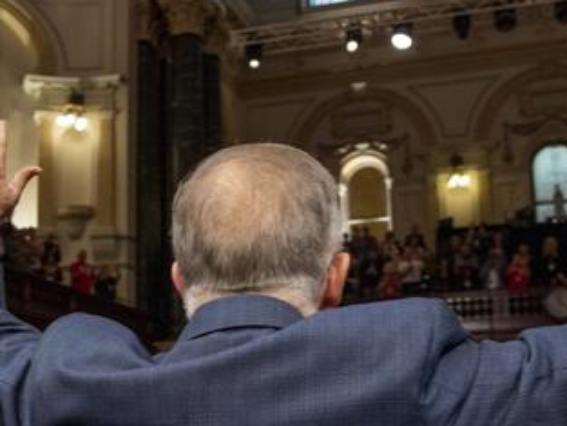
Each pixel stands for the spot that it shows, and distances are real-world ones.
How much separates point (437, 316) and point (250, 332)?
24cm

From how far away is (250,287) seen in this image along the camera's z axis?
129cm

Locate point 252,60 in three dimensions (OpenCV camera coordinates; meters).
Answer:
(-0.64, -3.18, 20.60)

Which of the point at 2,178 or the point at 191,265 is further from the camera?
the point at 2,178

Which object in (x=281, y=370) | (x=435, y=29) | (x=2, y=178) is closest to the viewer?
(x=281, y=370)

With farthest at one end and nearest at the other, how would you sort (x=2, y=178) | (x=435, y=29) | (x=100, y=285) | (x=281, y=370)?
(x=435, y=29), (x=100, y=285), (x=2, y=178), (x=281, y=370)

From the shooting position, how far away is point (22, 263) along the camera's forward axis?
14709mm

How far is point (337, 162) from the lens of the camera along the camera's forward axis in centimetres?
2319

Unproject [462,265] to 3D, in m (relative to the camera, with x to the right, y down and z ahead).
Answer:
(3.35, 0.98, 17.84)

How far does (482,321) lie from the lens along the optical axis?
1668 centimetres

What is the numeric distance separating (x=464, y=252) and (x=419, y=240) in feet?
4.08

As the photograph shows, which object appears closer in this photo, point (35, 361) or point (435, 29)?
point (35, 361)

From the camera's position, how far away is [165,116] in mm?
18834

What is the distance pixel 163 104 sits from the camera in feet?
62.6

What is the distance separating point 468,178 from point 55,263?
1029 cm

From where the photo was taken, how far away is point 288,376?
44.8 inches

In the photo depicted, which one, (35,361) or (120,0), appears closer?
(35,361)

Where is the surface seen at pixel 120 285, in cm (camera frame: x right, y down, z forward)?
(-300, 134, 1779)

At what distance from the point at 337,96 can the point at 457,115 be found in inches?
116

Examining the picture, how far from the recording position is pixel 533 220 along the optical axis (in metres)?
20.9

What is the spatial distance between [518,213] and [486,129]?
2.85 metres

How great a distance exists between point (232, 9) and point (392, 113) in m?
4.46

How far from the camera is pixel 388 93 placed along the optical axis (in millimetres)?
23140
